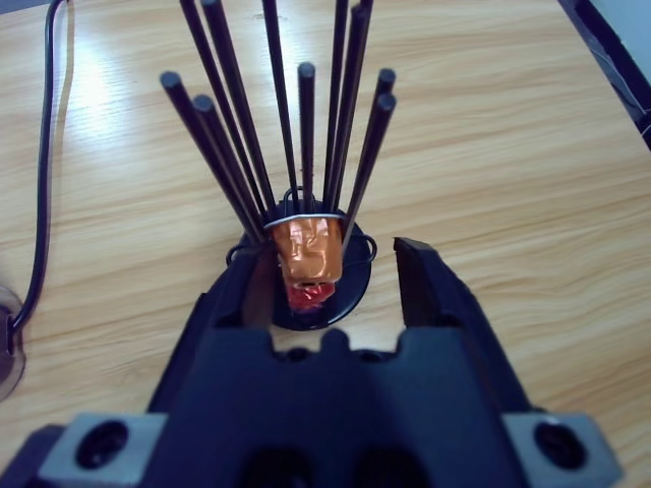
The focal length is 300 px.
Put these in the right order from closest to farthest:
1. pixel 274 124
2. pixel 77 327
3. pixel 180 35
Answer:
1. pixel 77 327
2. pixel 274 124
3. pixel 180 35

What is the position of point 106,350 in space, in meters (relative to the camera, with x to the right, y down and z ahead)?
(-0.169, 0.068, 0.222)

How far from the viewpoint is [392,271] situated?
25.7cm

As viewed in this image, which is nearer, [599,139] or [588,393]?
[588,393]

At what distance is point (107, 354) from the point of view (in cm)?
22.2

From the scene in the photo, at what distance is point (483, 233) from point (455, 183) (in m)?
0.054

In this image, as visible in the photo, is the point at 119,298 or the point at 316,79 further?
the point at 316,79

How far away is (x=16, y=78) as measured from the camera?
279 mm

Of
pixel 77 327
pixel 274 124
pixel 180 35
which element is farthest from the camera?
pixel 180 35

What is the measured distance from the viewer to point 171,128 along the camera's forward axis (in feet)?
0.909

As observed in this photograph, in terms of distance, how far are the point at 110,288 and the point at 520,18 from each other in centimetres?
52.7

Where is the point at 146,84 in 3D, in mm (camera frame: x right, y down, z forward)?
(-180, -167, 288)

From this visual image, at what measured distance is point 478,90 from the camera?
32.1cm

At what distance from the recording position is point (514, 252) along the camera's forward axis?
0.891 feet

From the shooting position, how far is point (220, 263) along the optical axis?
0.247m

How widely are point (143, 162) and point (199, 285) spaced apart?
125mm

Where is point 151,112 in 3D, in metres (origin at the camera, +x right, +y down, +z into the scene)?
(-0.171, -0.137, 0.280)

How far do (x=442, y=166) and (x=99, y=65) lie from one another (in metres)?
0.351

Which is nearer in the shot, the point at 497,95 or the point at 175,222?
the point at 175,222

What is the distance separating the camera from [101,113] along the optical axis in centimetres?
27.6

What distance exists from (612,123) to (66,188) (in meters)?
0.551

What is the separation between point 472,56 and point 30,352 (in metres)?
0.495

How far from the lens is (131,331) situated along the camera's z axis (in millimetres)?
227
